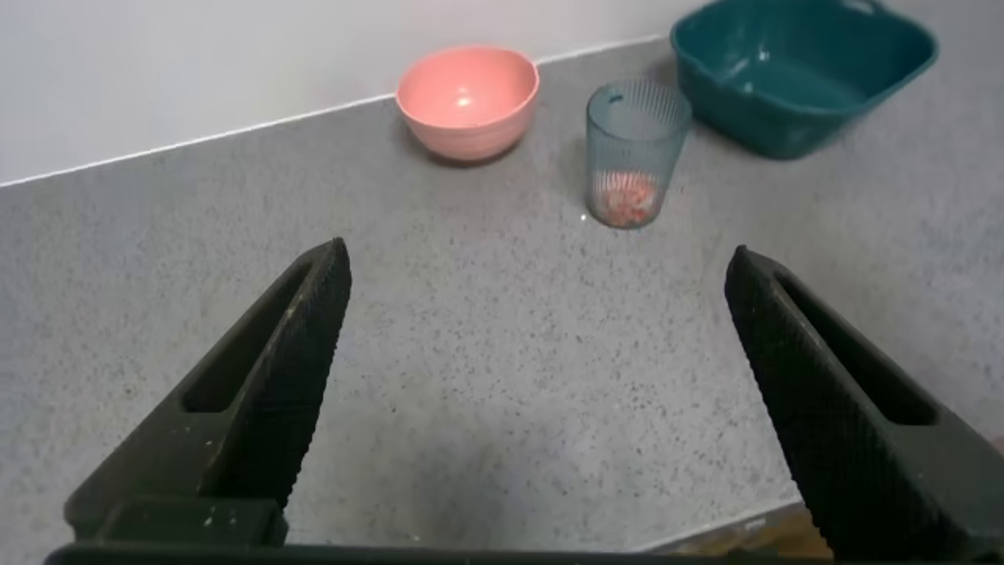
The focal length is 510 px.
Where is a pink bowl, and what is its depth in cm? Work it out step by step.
Position in the image: (468, 87)
Edges: (397, 102), (534, 102)
Size in pixels = 534 - 397 = 137 px
True size ≈ 14.2 cm
Depth = focal length × true size / size in pixels = 510 × 14.2 / 137 = 52.9 cm
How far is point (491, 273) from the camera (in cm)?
46.1
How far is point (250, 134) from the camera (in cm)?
62.3
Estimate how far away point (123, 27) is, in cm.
52.1
